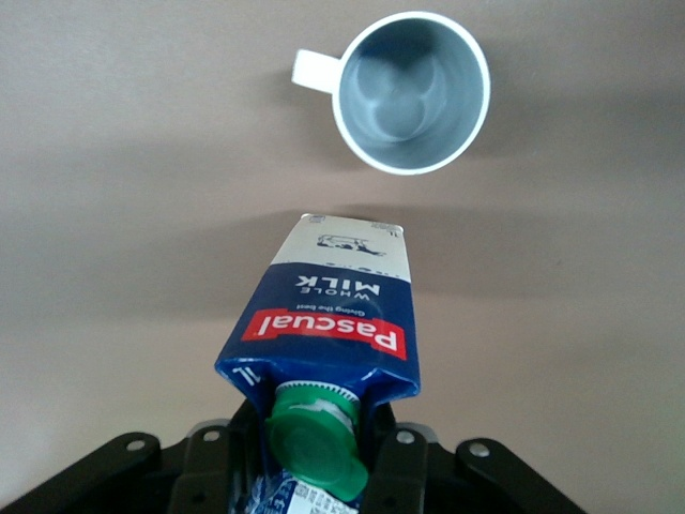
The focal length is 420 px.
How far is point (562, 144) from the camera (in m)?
0.32
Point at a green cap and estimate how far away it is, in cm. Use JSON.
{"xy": [313, 422], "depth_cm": 12.5}
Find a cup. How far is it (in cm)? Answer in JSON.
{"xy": [408, 86], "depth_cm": 30.4}
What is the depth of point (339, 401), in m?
0.13
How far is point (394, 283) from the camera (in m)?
0.19
